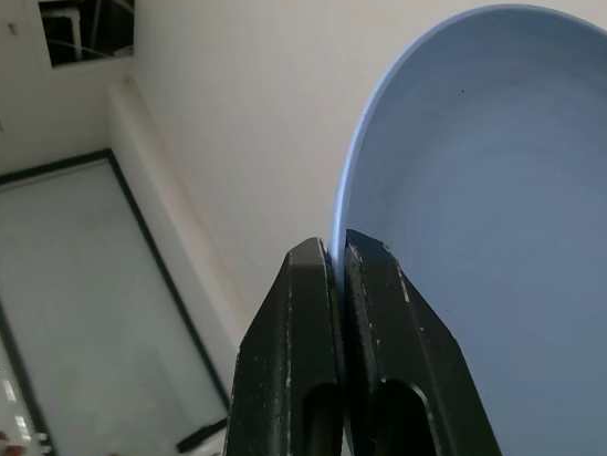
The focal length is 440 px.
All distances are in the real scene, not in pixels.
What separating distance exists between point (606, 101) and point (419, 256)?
9.8cm

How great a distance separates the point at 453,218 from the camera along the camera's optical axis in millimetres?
132

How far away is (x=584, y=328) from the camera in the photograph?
5.51 inches

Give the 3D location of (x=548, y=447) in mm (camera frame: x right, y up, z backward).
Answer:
(69, -62, -124)

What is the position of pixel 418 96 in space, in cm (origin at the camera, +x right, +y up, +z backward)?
(3.3, 3.7, -12.4)

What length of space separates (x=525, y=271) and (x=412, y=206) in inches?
1.74

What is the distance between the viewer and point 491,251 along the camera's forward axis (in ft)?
0.443

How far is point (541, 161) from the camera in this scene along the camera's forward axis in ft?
0.490

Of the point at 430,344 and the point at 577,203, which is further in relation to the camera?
the point at 577,203

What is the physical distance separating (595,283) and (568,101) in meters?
0.064

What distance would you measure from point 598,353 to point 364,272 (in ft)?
0.354

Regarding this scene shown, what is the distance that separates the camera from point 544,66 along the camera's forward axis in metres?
0.147

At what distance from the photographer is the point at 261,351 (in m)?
0.065

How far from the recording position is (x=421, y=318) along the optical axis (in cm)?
7.0

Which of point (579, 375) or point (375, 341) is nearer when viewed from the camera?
point (375, 341)

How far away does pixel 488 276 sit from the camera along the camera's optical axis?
13.3 cm

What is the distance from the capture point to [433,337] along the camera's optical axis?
0.067 metres

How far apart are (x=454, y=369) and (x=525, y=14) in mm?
121

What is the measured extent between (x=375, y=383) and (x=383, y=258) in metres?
0.025

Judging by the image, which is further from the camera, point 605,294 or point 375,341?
point 605,294

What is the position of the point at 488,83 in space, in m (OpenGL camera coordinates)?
(0.059, 0.046, -0.139)
